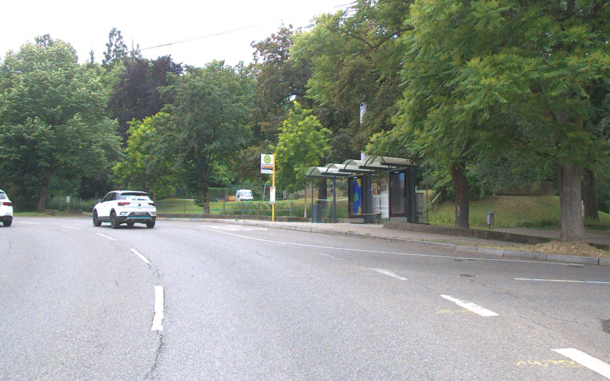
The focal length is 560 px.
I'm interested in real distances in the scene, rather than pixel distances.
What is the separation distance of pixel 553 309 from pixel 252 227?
719 inches

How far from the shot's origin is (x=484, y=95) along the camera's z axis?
11.6m

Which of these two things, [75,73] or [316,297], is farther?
[75,73]

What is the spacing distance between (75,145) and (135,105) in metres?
20.7

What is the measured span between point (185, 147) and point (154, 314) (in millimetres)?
32348

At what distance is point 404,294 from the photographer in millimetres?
8695

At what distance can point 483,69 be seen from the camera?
10945 millimetres

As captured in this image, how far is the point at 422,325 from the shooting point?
6.70 metres

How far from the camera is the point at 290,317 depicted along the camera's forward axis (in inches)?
285

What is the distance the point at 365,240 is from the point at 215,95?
2121 centimetres

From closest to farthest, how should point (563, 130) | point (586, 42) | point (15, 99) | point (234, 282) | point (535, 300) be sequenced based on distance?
point (535, 300)
point (234, 282)
point (586, 42)
point (563, 130)
point (15, 99)

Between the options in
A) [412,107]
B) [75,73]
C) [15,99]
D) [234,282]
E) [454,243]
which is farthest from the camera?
[75,73]

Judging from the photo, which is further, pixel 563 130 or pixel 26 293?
pixel 563 130

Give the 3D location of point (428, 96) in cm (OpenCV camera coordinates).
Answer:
(396, -287, 1797)

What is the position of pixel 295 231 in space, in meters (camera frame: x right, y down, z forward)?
(-0.38, 1.58, 22.46)

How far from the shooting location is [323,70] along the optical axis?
15.2 m

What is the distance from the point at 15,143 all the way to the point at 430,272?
4322cm

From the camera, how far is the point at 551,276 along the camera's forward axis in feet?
35.6

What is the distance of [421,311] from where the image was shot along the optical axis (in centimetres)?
747

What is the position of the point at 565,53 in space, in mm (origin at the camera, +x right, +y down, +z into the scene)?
(5321, -2667, 11480)

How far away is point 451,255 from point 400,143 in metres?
4.69

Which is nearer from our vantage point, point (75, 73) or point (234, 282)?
point (234, 282)

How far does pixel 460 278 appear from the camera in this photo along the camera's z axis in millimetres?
10319
